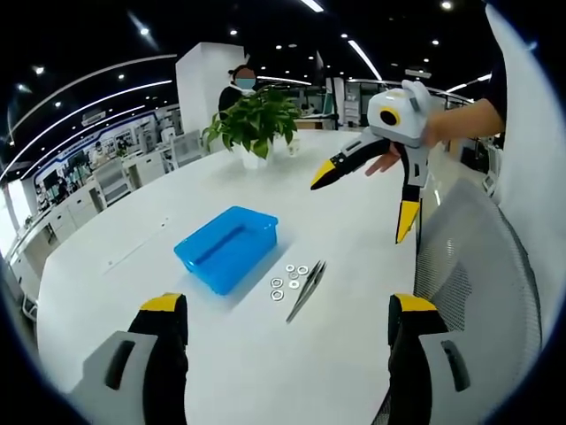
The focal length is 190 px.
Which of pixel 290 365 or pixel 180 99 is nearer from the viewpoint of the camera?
pixel 290 365

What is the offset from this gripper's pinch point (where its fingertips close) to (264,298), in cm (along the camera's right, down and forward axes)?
(-3.6, 6.7, 13.7)

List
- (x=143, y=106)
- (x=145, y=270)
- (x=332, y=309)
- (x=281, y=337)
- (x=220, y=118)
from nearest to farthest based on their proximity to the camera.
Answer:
(x=281, y=337) < (x=332, y=309) < (x=145, y=270) < (x=220, y=118) < (x=143, y=106)

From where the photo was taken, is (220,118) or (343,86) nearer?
(220,118)

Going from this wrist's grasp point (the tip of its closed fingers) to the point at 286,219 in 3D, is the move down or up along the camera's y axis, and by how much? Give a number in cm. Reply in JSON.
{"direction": "up", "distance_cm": 4.4}

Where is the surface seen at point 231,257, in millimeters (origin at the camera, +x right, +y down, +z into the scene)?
(-103, 82, 330)

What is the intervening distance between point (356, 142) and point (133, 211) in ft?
2.517

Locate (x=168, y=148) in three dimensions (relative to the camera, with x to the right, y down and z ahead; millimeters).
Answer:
(-1715, -935, 2198)

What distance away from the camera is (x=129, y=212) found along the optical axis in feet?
1.774

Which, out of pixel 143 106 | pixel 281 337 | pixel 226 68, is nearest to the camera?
pixel 281 337

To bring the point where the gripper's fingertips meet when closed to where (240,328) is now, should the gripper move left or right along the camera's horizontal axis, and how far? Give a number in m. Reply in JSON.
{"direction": "left", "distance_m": 0.066}

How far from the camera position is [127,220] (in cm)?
49.0

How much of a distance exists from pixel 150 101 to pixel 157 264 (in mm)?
5842

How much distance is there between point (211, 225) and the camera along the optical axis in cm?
34.8

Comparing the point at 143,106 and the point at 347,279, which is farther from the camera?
the point at 143,106

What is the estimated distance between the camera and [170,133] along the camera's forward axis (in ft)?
9.128

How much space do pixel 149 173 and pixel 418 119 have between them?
2.811 meters

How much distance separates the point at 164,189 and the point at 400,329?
2.926ft

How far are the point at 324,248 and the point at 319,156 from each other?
2.087ft

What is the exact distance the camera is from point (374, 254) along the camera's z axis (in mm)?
306

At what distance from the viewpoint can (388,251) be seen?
0.306 metres

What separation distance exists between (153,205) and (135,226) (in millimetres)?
132

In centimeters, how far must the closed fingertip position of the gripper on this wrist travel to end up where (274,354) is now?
13.0

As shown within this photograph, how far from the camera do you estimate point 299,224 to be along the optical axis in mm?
407

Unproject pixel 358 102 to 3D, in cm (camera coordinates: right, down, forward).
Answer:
(219.0, -337.2, 467.9)

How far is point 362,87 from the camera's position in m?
4.385

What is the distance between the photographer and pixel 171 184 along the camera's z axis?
2.440 feet
